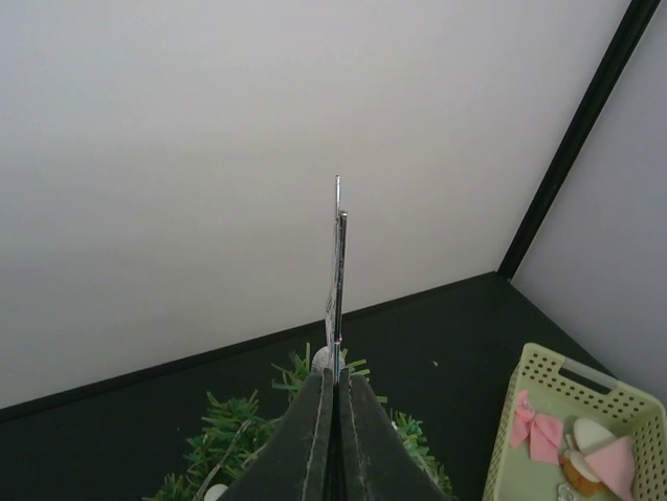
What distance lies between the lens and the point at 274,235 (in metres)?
0.610

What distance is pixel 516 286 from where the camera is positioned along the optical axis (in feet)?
3.239

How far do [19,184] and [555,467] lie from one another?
2.548ft

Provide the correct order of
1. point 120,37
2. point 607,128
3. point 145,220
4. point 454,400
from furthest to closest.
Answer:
point 607,128 → point 454,400 → point 145,220 → point 120,37

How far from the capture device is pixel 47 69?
37.0 centimetres

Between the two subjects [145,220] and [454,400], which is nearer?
[145,220]

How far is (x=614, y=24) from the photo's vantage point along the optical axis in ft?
2.196

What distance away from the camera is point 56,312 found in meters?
0.521

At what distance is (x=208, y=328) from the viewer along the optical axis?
666 mm

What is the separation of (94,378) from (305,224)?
0.396m

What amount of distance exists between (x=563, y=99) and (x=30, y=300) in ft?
2.874

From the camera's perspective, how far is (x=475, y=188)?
2.500 feet

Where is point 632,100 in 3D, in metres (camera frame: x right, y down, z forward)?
(0.513, -0.258, 0.695)

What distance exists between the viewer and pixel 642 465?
58.2cm

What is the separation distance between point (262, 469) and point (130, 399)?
2.125 feet

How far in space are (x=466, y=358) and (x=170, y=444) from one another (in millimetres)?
508

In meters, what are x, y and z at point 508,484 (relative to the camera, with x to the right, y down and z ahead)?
(0.247, 0.330, 0.569)

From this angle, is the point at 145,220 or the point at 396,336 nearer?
the point at 145,220

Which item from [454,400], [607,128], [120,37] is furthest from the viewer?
[607,128]

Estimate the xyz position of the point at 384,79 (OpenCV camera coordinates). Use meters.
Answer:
(0.067, -0.222, 0.534)

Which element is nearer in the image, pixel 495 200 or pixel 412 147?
pixel 412 147

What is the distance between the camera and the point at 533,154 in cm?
78.3

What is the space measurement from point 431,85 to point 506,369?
507mm
